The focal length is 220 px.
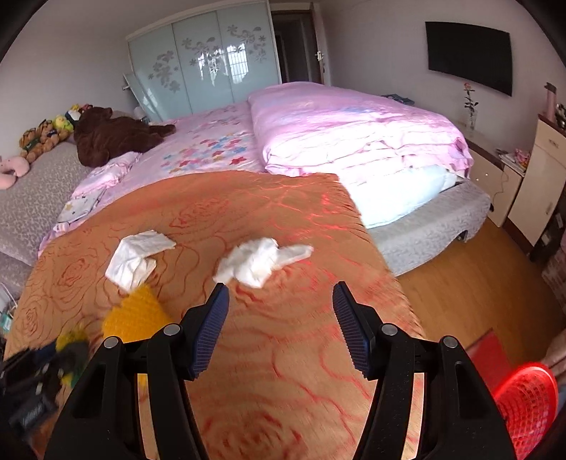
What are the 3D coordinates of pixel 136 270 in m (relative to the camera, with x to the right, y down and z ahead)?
(-0.148, 0.040, 0.183)

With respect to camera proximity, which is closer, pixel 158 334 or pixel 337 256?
pixel 158 334

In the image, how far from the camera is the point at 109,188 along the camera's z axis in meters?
0.817

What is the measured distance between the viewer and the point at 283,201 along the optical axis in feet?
0.879

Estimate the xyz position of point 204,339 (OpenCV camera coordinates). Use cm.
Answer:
(-3.1, 4.4, 7.6)

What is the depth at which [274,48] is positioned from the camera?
254.6cm

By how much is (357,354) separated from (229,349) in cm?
10.3

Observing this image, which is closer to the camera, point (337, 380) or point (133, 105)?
point (337, 380)

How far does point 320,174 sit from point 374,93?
302.4 cm

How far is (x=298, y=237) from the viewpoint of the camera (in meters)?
0.218

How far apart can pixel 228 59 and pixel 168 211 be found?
350.6 cm

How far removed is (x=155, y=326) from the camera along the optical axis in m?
0.137

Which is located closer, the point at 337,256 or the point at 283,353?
the point at 283,353

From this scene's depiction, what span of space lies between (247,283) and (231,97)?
3605 millimetres

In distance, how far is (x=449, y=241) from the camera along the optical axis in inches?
30.27

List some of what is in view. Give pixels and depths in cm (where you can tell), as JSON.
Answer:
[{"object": "white cabinet", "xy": [537, 177]}, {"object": "crumpled tissue", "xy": [260, 261], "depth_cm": 17.1}, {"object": "brown teddy bear", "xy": [112, 136], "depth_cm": 100.6}, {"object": "pink duvet", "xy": [355, 127], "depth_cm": 56.5}, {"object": "folded tissue", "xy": [135, 258], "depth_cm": 18.4}, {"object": "foam net", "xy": [135, 315]}]

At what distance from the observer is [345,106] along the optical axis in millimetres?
712

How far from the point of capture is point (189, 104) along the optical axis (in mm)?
2868
